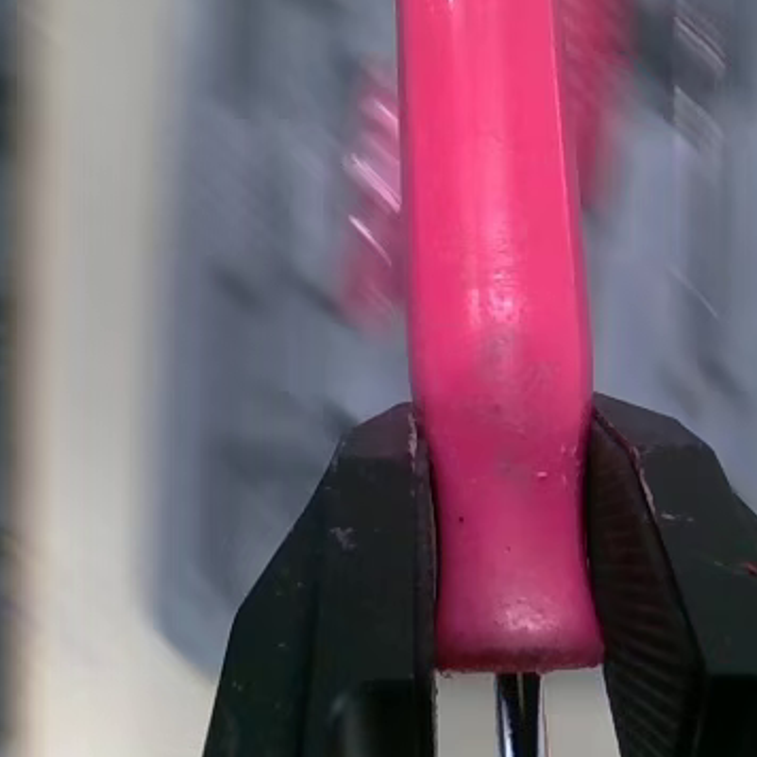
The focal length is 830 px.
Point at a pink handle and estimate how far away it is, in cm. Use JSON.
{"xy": [490, 232], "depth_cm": 9.0}
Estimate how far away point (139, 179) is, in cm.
16.8
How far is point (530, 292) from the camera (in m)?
0.088
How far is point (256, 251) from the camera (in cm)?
15.4
